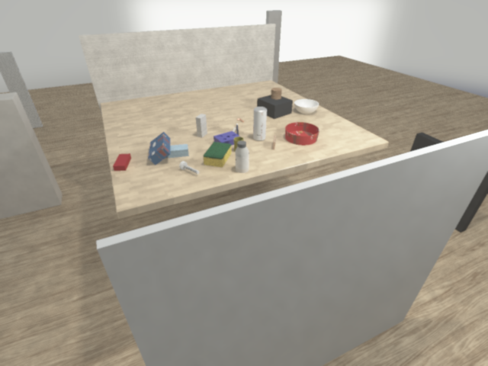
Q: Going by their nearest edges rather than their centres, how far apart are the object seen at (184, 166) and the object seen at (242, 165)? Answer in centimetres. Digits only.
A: 12.9
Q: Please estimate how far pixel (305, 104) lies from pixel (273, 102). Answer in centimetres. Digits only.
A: 21.5
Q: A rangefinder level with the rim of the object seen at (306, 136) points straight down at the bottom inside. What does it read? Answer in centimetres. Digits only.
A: 4.1
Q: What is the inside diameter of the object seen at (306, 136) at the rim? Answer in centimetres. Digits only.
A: 14.1
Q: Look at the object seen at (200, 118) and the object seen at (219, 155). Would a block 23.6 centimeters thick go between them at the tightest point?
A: no
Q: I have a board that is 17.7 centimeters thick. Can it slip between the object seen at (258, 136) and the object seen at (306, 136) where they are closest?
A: no
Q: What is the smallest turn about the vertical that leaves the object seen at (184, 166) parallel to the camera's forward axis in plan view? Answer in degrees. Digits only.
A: 52
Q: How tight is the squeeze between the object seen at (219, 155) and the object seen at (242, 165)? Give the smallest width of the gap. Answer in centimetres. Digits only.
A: 4.7
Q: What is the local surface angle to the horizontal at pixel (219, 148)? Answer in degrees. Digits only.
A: 0
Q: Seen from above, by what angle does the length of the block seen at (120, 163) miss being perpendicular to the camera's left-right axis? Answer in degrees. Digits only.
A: 5
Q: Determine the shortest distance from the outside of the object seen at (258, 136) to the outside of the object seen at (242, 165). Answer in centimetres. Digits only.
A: 20.8
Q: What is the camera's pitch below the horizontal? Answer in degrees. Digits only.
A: 35
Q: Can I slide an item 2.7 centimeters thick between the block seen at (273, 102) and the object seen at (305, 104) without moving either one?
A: no
